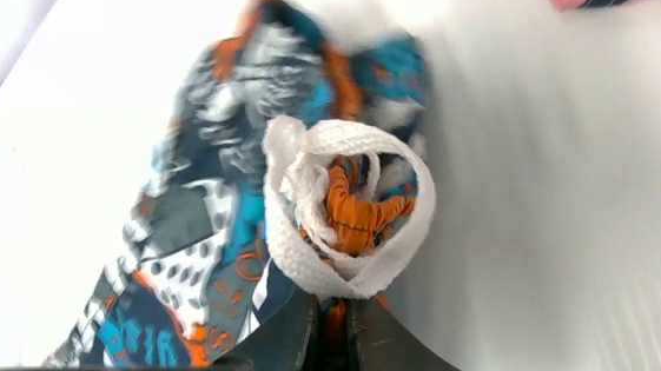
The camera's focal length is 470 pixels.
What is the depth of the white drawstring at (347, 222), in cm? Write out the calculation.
Physical size ~ 5.0 cm
Opposite edges: (345, 297), (351, 121)
Apparent size = sqrt((351 - 345)**2 + (297 - 121)**2) = 176 px
Distance from the camera = focal length * physical size / apparent size = 470 * 5.0 / 176 = 13.4 cm
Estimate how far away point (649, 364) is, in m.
0.171
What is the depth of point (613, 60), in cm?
18.5
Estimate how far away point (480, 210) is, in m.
0.218
